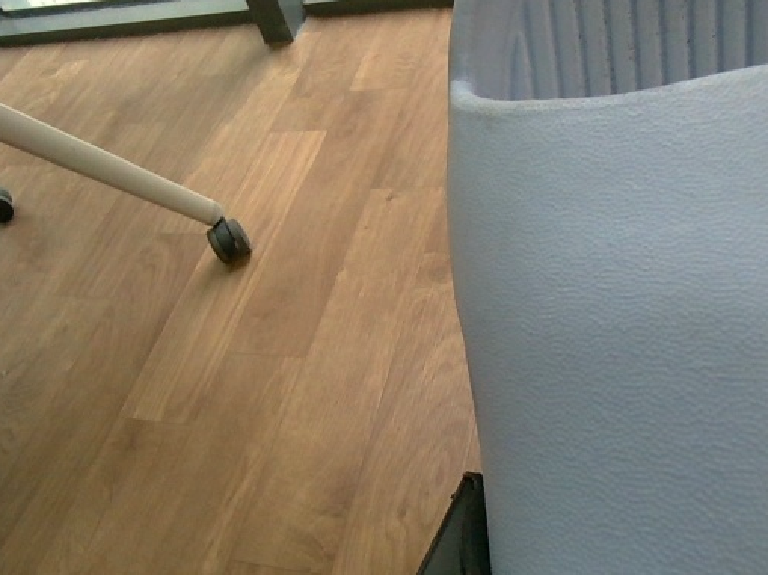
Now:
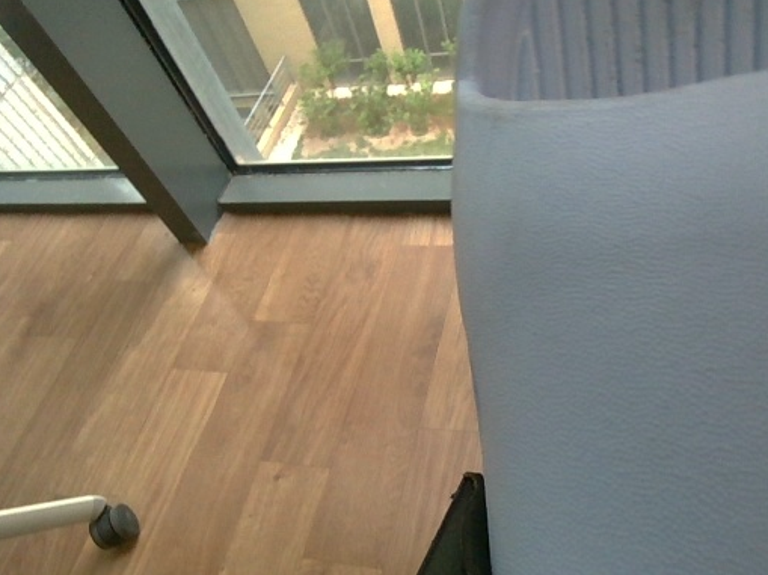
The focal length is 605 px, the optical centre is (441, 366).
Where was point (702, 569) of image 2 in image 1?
moved
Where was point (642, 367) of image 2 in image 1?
moved
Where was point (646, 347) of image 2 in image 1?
moved
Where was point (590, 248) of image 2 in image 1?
moved
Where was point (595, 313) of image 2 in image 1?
moved
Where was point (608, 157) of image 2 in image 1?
moved
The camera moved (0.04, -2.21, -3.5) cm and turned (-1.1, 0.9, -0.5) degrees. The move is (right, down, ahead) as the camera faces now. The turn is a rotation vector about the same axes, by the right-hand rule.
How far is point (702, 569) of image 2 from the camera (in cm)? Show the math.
In image 1: it moved, so can't triangulate
Depth ~ 6.7 cm
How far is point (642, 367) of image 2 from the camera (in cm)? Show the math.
In image 1: it moved, so can't triangulate
Depth ~ 6.7 cm
